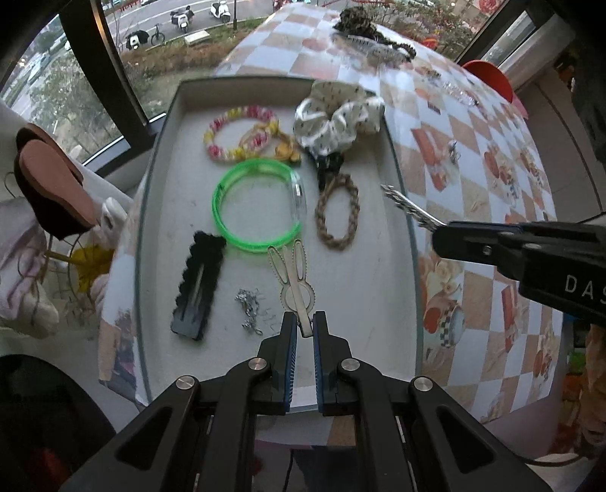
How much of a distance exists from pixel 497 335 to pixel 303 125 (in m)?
0.341

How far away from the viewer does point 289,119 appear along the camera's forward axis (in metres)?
0.209

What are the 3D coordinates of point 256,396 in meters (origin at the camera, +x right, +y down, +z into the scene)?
(-0.016, 0.046, 0.067)

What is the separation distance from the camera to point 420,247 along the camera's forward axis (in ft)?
0.707

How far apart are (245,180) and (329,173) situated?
0.074 metres

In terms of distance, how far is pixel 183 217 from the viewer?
174mm

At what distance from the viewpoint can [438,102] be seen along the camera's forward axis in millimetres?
281

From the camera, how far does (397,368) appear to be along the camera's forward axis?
7.23 inches

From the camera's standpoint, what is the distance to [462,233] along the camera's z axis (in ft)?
0.343

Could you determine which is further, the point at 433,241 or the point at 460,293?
the point at 460,293

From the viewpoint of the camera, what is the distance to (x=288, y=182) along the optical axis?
190mm

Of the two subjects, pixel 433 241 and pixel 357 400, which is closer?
pixel 357 400

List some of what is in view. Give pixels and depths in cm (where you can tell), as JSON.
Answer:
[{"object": "braided brown band", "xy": [336, 213]}, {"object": "green bangle", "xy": [257, 206]}, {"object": "black clip", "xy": [197, 287], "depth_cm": 16.3}, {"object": "white scrunchie", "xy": [336, 117], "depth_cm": 18.8}, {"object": "small silver chain", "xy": [249, 304]}, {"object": "brown-topped stool", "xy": [49, 189]}]

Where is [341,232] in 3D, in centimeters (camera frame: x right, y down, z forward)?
(3.1, -2.2, 19.8)

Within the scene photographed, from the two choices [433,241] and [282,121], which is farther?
[282,121]

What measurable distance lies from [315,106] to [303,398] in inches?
10.25

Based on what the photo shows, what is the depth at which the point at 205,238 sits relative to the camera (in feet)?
0.551

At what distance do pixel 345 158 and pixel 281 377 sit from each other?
203 mm
